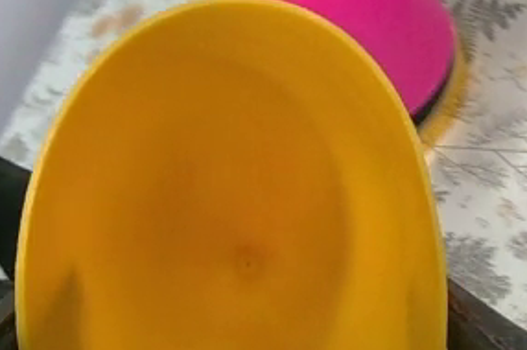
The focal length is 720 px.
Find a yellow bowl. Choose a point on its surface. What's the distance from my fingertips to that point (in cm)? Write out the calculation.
Where the fingertips would meet: pixel (242, 286), depth ≈ 14.9 cm
Yellow bowl: pixel (229, 284), depth ≈ 13.2 cm
Ahead = object depth − fingertip depth = 13.2 − 14.9 = -1.7 cm
Right of the fingertips ≈ -0.2 cm
Down from the fingertips ≈ -0.2 cm
Straight-line distance = √(ahead² + right² + down²) = √((-1.7)² + (-0.2)² + (-0.2)²) = 1.7 cm
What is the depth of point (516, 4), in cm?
48.7
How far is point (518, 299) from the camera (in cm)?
40.8
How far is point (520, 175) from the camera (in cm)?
43.7
